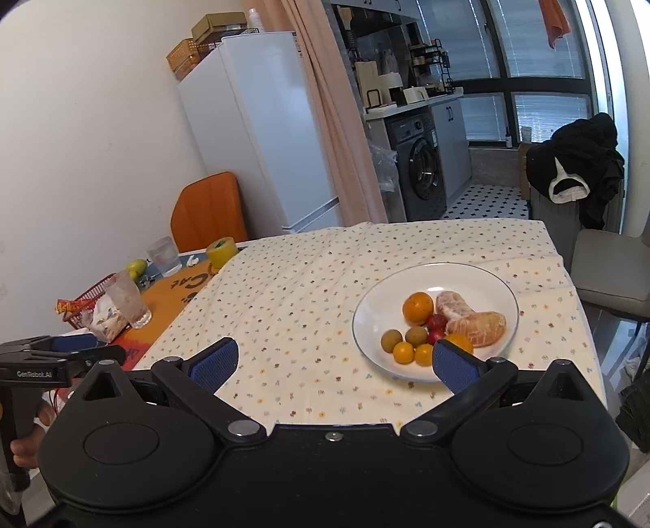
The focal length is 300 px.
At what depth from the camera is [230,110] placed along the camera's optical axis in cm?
105.1

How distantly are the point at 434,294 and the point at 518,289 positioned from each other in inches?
4.95

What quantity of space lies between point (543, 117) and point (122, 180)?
3045 mm

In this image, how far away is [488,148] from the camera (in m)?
2.369

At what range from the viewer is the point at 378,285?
0.422 metres

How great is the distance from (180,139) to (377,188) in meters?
1.050

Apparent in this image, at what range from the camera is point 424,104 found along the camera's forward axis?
5.761ft

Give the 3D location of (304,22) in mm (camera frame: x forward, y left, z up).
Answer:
(1036, 133, 1117)

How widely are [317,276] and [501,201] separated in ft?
7.288

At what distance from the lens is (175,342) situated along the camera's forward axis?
0.496 metres

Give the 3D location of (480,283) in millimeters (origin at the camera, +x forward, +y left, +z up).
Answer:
(376, -197, -20)

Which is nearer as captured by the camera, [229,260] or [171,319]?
[171,319]

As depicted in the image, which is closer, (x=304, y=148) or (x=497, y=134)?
(x=304, y=148)

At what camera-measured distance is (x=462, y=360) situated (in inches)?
3.88

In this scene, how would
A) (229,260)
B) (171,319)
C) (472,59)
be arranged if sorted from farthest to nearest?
(472,59) > (229,260) > (171,319)

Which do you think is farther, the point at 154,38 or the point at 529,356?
the point at 154,38

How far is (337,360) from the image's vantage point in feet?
1.225

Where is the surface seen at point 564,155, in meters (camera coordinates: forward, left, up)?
(0.838, -0.868, 0.429)

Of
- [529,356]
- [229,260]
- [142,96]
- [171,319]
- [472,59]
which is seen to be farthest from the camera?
[472,59]

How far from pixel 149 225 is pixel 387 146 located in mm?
1350

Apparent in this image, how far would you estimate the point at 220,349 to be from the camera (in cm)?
11.1

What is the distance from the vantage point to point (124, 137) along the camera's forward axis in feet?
3.578

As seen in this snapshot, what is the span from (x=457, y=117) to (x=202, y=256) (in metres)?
2.368
